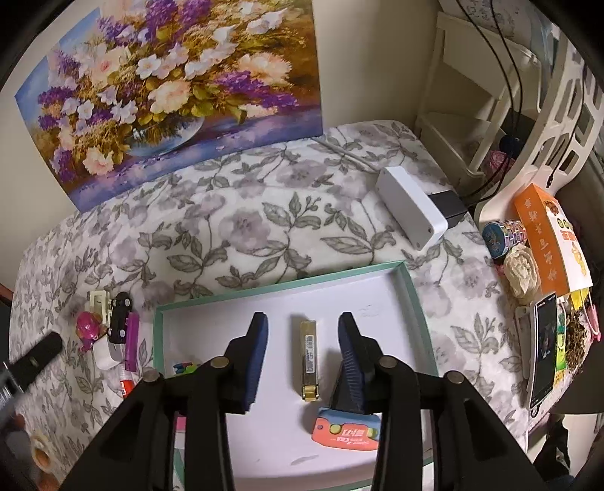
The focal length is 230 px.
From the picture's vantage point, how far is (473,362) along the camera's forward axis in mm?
202

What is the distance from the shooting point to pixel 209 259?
0.928ft

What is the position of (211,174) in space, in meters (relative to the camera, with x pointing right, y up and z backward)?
(-0.151, 0.144, -0.352)

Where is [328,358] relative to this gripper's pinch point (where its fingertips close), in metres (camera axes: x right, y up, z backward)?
(0.027, -0.065, -0.094)

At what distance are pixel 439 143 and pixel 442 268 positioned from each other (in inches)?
11.57

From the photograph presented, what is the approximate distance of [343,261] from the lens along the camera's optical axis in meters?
0.271

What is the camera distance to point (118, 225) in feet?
1.069

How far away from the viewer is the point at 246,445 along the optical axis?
184 millimetres

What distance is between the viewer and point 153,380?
6.1 centimetres

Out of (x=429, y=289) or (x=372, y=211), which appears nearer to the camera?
(x=429, y=289)

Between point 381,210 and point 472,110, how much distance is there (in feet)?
1.589

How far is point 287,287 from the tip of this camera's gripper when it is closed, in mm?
111

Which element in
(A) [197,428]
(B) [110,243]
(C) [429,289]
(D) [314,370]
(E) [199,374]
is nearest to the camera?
(A) [197,428]

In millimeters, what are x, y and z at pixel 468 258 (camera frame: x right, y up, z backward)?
(232, 1, -261)

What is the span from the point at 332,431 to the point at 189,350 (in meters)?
0.180

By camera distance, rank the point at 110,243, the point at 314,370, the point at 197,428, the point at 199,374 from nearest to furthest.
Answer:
the point at 197,428 → the point at 199,374 → the point at 314,370 → the point at 110,243

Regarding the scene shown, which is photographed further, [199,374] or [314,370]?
[314,370]

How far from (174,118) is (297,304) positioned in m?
0.350

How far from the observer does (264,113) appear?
32.2 centimetres

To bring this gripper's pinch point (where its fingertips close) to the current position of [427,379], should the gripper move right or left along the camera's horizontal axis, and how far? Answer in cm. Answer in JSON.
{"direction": "right", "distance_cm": 4.6}

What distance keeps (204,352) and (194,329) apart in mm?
30

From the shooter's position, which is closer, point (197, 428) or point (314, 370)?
point (197, 428)

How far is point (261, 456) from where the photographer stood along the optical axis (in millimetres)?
177

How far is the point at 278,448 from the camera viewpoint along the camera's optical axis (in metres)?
0.182

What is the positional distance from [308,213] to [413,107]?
39.0cm

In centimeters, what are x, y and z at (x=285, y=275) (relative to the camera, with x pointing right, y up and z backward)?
(-1.9, -1.9, -26.8)

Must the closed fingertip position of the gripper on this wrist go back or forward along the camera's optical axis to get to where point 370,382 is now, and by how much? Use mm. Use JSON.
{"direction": "back", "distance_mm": 59}
